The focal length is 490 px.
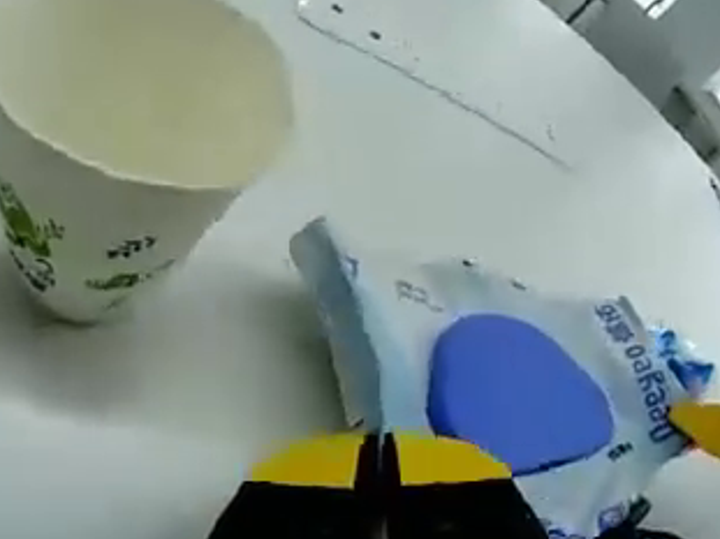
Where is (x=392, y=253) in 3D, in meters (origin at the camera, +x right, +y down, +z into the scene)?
(0.014, -0.007, 0.218)

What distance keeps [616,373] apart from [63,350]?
0.240 meters

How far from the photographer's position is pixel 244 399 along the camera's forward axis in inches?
5.80

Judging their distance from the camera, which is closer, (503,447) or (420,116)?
(503,447)

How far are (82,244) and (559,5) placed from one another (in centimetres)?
354.0

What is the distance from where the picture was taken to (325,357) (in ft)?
0.565

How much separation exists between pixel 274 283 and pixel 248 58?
89 millimetres

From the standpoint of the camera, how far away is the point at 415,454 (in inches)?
3.91

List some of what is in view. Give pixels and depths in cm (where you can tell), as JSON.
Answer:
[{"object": "paper cup", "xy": [116, 158]}, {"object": "light-blue packet", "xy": [515, 392], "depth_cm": 17.4}]

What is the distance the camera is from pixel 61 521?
9.8 centimetres

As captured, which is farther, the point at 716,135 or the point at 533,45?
the point at 716,135

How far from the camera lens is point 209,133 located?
4.43 inches

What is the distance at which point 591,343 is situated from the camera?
23.2 cm

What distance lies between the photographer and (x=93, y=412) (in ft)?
0.388

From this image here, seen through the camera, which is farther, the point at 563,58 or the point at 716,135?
the point at 716,135

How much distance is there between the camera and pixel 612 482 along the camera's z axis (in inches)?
7.23

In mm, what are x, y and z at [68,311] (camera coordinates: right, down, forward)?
(-80, 13, 118)

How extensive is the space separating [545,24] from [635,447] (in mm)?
752
